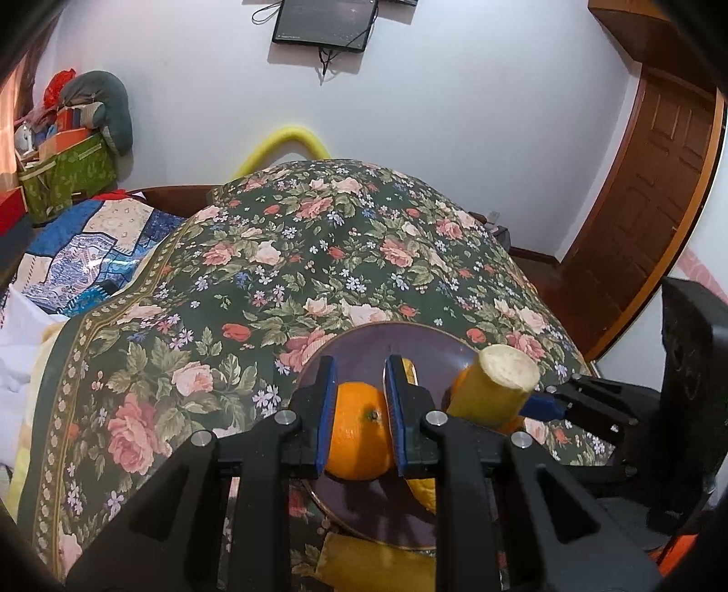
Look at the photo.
(1) Could you estimate how far the spot at (298,492) is from the camera (cm)? Number only.
Solution: 14.0
(2) How far back from the spot at (357,134) is the spot at (560,289) along the optical axis (cm)? Number only.
Solution: 58.3
(3) What's the distance between the spot at (357,134) and the spot at (412,146) (cm)? Number only.
Solution: 28.4
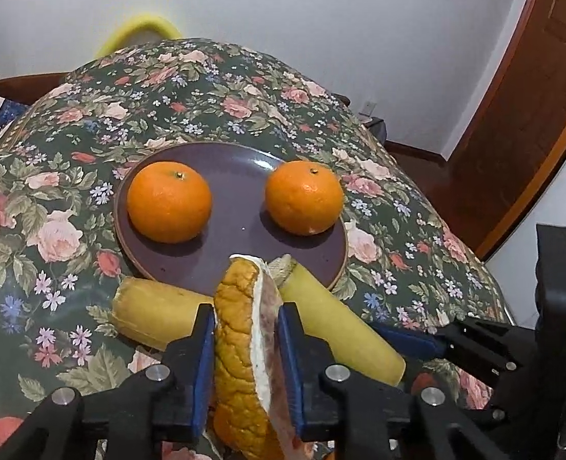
(4) Could you estimate how far the spot at (319,147) is from the camera (cm)? Number only.
Solution: 44.8
(5) How far back from the spot at (168,418) is the spot at (418,128) along the optical axis (cm)? Number only.
Solution: 191.9
(6) What's the distance between the spot at (319,147) and the spot at (57,245) (cm)? Number only.
Solution: 36.5
